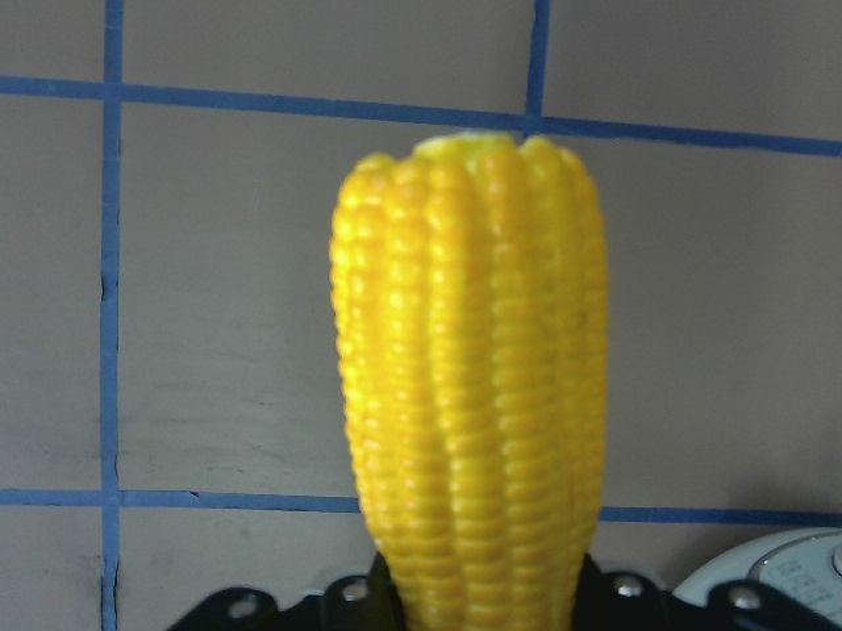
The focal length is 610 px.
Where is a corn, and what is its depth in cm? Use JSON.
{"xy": [469, 272], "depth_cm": 9.2}
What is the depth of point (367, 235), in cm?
9.7
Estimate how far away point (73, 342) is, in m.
0.357
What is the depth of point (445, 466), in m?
0.101
